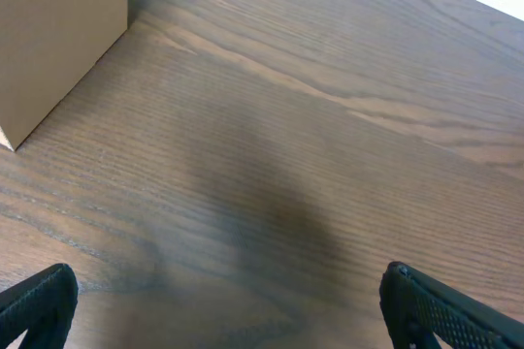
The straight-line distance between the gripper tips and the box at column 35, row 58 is 16 centimeters.
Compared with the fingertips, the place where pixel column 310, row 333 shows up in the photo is lower.
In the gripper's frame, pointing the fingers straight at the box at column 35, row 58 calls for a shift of 10 centimeters to the left and 6 centimeters up.
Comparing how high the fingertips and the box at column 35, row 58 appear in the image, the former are lower.
